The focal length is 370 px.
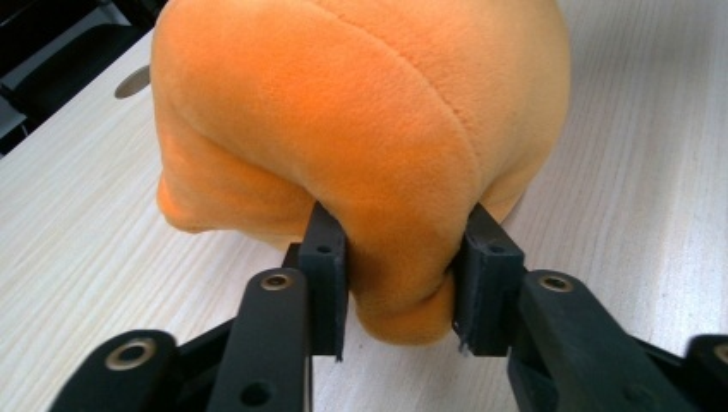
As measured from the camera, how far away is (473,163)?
73 millimetres

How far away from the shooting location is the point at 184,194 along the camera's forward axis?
9.9 centimetres

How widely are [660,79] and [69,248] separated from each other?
318 mm

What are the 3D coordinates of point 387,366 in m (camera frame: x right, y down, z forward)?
(0.008, 0.054, 0.124)

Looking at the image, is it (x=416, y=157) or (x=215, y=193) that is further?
(x=215, y=193)

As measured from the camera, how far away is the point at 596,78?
16.7 cm

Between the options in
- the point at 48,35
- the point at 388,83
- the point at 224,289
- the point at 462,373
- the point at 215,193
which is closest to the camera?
the point at 388,83

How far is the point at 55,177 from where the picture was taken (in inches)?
11.04

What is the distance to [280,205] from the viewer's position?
0.309ft

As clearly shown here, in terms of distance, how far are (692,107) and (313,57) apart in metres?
0.16

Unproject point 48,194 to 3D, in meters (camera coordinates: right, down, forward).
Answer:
(-0.228, -0.008, 0.268)

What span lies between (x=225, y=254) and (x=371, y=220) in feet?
0.40

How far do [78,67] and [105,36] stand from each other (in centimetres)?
16.2

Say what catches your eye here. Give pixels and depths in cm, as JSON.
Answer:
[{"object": "orange plush", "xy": [370, 129], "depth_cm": 6.9}]

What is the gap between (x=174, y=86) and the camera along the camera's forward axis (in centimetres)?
7.4

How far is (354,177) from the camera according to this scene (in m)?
0.07

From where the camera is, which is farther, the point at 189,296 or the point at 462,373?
the point at 189,296

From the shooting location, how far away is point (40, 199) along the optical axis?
26.7 centimetres
